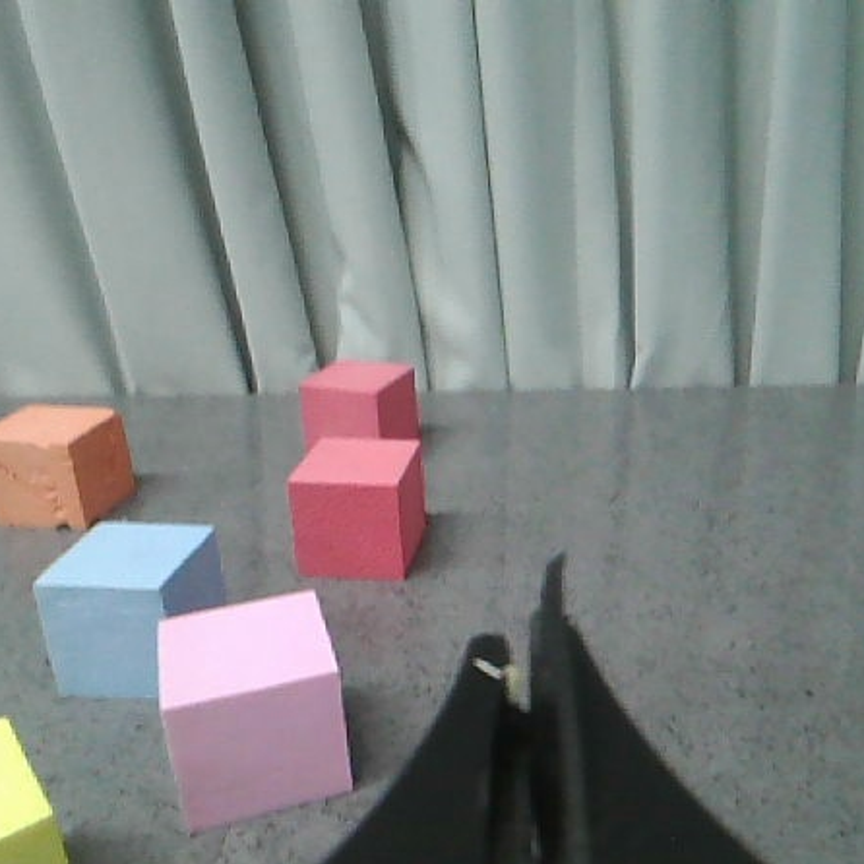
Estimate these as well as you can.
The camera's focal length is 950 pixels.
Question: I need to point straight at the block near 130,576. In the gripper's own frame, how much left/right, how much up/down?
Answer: 17 cm left; 13 cm down.

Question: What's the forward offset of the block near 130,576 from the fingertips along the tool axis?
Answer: 27 cm.

